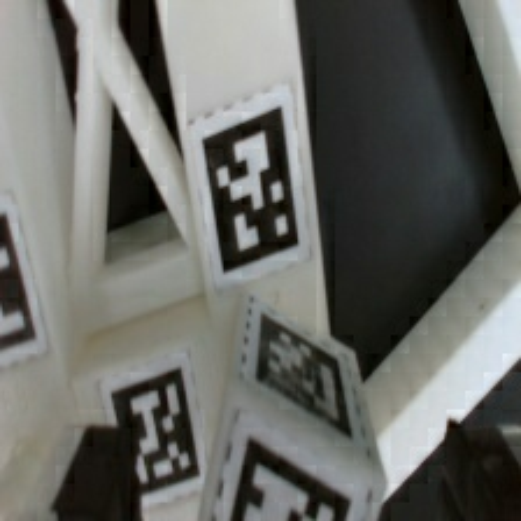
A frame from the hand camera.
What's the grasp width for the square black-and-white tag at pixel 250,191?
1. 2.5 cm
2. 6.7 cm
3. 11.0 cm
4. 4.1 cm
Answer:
1. 2.5 cm
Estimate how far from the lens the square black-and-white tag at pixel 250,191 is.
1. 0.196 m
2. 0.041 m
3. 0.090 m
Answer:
3. 0.090 m
